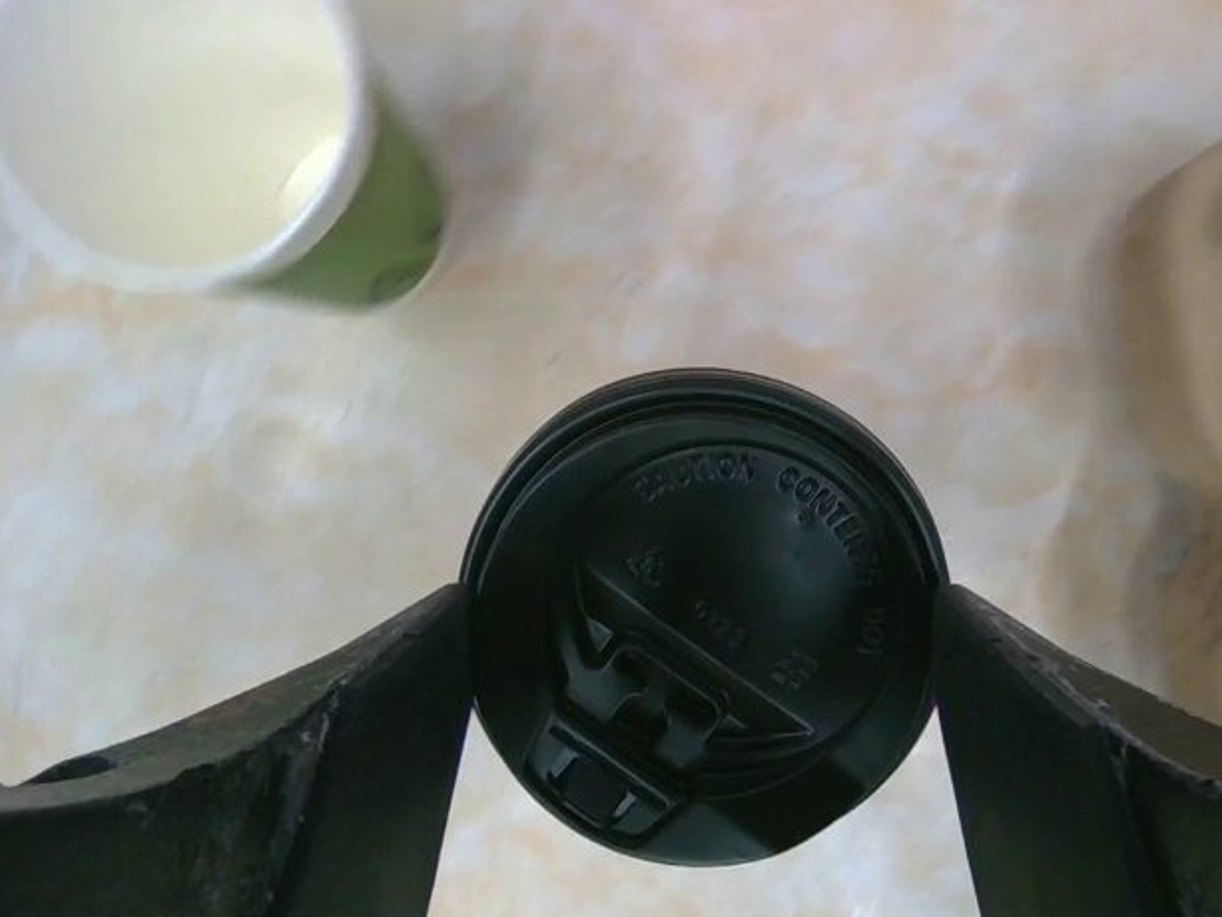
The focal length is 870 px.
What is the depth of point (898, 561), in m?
0.14
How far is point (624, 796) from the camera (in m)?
0.15
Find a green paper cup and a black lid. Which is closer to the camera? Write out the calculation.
Green paper cup: at (202, 162), depth ≈ 22.5 cm
Black lid: at (706, 561), depth ≈ 14.1 cm
Compare the depths: 14.1 < 22.5
Closer to the camera: black lid
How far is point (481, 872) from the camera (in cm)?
30.7
